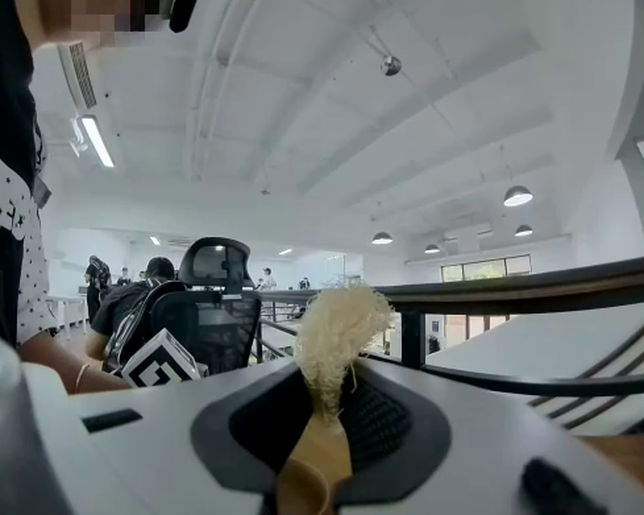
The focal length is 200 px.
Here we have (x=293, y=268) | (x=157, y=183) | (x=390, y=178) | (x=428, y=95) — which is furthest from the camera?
(x=293, y=268)

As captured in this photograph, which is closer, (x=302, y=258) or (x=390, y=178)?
(x=390, y=178)

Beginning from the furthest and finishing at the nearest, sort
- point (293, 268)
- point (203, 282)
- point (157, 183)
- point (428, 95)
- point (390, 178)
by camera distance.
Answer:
point (293, 268) > point (390, 178) > point (157, 183) > point (428, 95) > point (203, 282)

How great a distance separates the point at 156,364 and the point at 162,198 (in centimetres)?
494.9

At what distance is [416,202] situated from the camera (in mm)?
5314

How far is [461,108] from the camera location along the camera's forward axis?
2.437 meters

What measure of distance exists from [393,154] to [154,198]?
521.7cm

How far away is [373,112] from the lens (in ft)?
9.410

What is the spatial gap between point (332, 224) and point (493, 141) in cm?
441.8

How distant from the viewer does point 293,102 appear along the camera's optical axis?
2.555 m

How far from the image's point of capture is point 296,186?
5.034m

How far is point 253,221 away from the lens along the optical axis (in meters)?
4.618

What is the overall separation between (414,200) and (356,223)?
186.5 centimetres

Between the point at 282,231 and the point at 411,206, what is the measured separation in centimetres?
375.9

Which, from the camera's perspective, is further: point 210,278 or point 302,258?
point 302,258

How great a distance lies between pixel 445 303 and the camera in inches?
16.06

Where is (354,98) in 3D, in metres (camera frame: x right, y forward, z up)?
(0.501, 2.588, 2.480)

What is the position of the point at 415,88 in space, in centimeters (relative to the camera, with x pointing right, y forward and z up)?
(140.0, 230.6, 256.0)

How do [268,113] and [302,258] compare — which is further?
[302,258]

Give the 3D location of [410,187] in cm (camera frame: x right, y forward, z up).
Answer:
(228.1, 474.9, 181.7)

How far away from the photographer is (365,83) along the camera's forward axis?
2.313 metres

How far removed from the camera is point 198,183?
3.951 meters

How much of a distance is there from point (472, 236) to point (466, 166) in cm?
260.1
